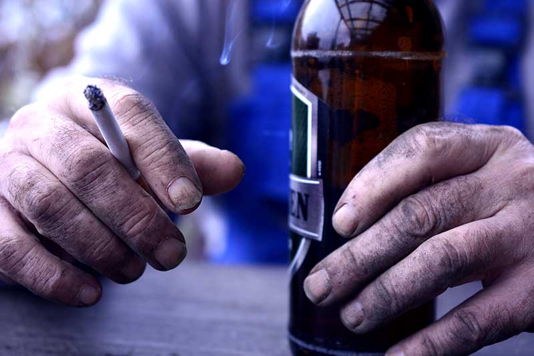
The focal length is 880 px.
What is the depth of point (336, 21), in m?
0.413
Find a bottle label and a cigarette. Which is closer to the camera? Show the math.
Bottle label: pixel (305, 166), depth ≈ 42.3 cm
Cigarette: pixel (110, 129), depth ≈ 36.2 cm
Compare the depths: 36.2 < 42.3
Closer: cigarette
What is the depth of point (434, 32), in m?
0.427
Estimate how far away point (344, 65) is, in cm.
41.2
